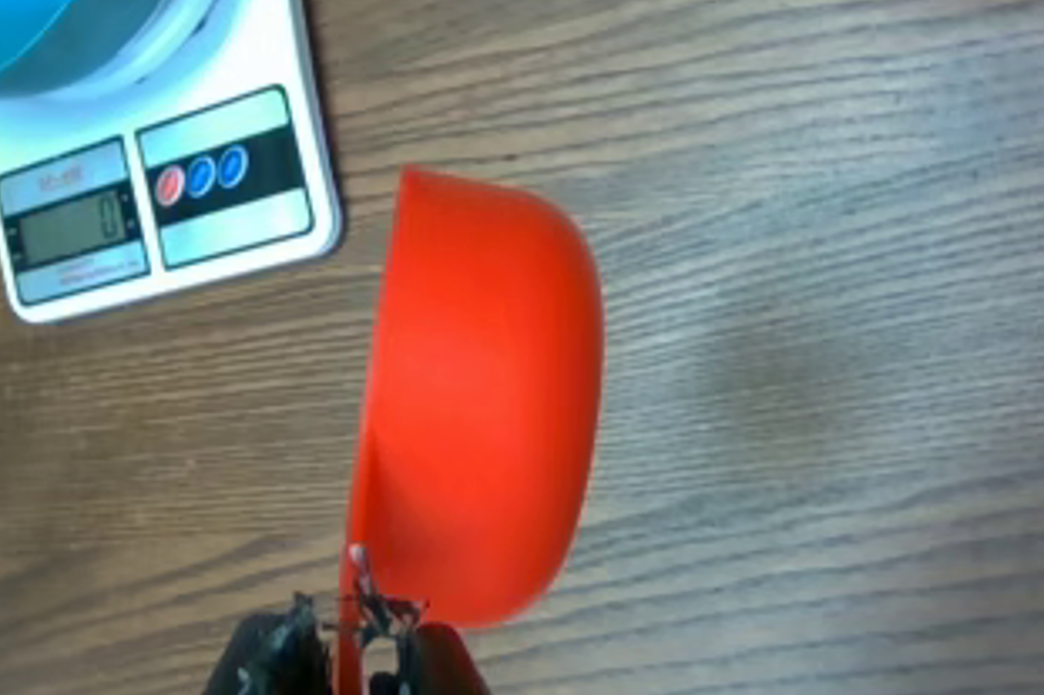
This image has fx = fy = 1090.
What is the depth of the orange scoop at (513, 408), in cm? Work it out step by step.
Actual size ≈ 2.7 cm
Edge pixels: (367, 387), (596, 421)
Size in pixels = √((596 - 367)² + (421 - 387)²) = 232 px
Depth = focal length × actual size / size in pixels = 1090 × 2.7 / 232 = 12.7 cm
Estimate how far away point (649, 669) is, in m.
0.346
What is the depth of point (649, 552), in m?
0.348
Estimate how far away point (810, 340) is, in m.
0.332
